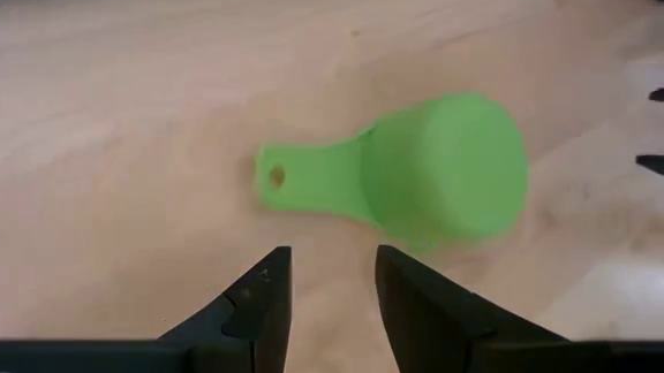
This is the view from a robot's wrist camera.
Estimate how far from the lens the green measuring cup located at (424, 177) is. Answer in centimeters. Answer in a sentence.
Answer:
The green measuring cup located at (424, 177) appears at a camera distance of 16.8 cm.
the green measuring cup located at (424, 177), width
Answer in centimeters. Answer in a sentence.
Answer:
The true width of the green measuring cup located at (424, 177) is 6.9 cm.
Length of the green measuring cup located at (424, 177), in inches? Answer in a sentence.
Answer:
Based on the photo, the length of the green measuring cup located at (424, 177) is estimated at 4.5 in.
